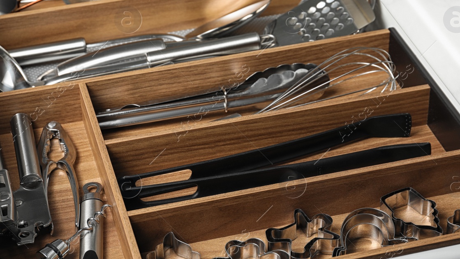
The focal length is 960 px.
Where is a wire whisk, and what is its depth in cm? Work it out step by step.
Position in the image: (343, 74)
Edges: (258, 111), (391, 60)
Apparent size = √((391 − 258)² + (111 − 60)²) = 142 px
True size ≈ 13.8 cm
Depth = focal length × true size / apparent size = 960 × 13.8 / 142 = 93.3 cm
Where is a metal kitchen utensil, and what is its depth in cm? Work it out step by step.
Position in the image: (266, 174)
Edges: (124, 198), (429, 148)
Apparent size = √((429 − 124)² + (198 − 148)²) = 309 px
True size ≈ 26.5 cm
Depth = focal length × true size / apparent size = 960 × 26.5 / 309 = 82.3 cm
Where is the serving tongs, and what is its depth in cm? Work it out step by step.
Position in the image: (212, 101)
Edges: (100, 124), (327, 77)
Apparent size = √((327 − 100)² + (124 − 77)²) = 232 px
True size ≈ 21.8 cm
Depth = focal length × true size / apparent size = 960 × 21.8 / 232 = 90.2 cm
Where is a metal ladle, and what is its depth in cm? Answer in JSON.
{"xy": [149, 54], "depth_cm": 94.5}
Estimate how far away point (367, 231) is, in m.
0.815
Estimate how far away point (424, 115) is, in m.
0.892
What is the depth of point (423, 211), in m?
0.826
